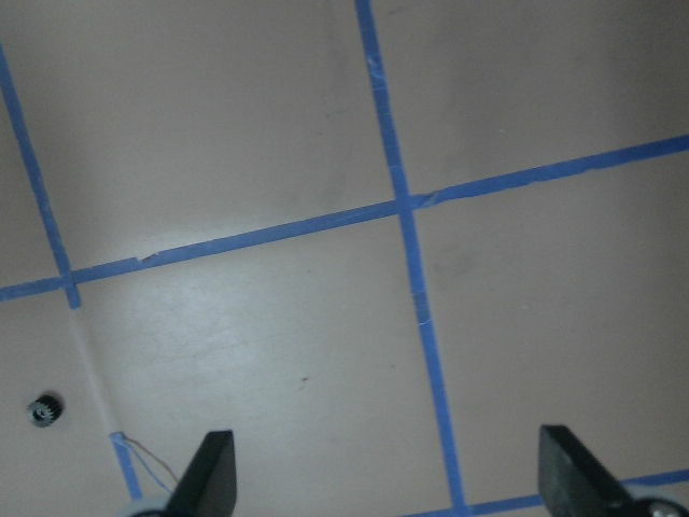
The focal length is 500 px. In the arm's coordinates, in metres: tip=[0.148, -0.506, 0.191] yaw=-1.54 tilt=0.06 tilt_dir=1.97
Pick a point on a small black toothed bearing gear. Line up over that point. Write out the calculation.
Small black toothed bearing gear: pixel (44, 409)
Where the gripper would land: (379, 303)
Gap right in the picture ≈ -0.252 m
Gap up in the picture ≈ -0.078 m
Picture right, in the arm's axes = (cos(yaw), sin(yaw)) = (cos(-1.54), sin(-1.54)) = (0.031, -1.000)
Picture up, in the arm's axes = (-sin(yaw), cos(yaw)) = (1.000, 0.031)
Move = gap right · picture right + gap up · picture up = -0.252 · (0.031, -1.000) + (-0.078) · (1.000, 0.031) = (-0.086, 0.250) m
Goal = tip + move = (0.148, -0.506) + (-0.086, 0.250) = (0.062, -0.256) m
Length of the move = √((-0.086)² + 0.250²) = 0.264 m
Already lined up (within 0.02 m)? 0.264 ≥ 0.02, so no
